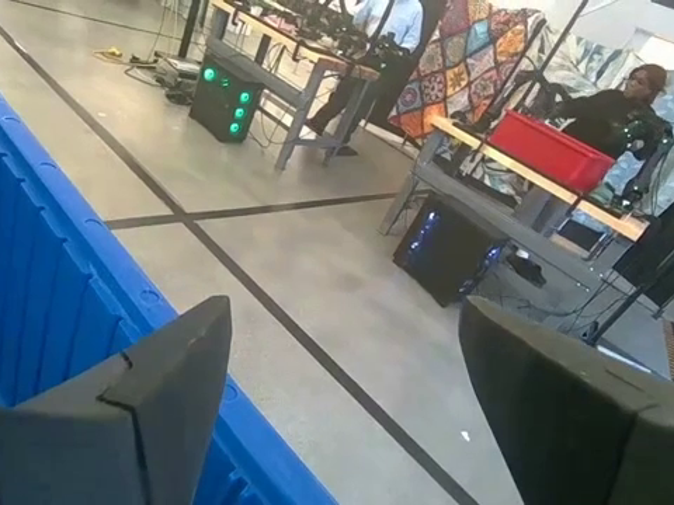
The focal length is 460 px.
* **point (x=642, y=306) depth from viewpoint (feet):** 13.3
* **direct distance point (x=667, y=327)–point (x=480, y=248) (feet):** 8.2
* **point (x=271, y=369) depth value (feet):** 5.5
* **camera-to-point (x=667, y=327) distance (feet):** 12.8
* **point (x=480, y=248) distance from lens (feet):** 8.1
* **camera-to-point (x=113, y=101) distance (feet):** 9.9
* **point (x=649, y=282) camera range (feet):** 8.5
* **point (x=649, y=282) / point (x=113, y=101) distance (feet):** 11.5
